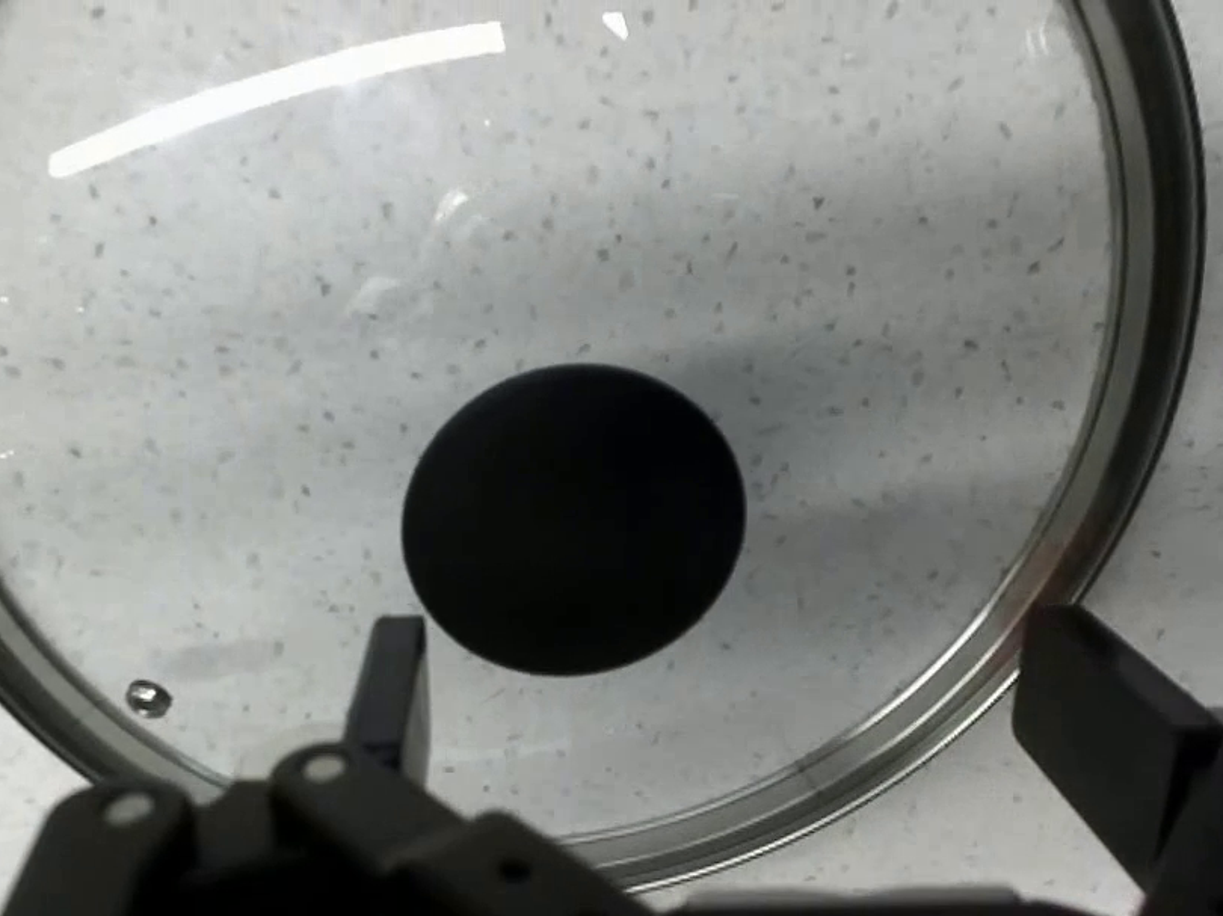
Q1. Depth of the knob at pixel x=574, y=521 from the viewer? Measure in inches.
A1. The camera is 7.2 in from the knob at pixel x=574, y=521.

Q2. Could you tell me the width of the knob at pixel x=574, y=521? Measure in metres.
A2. Probably around 0.057 m.

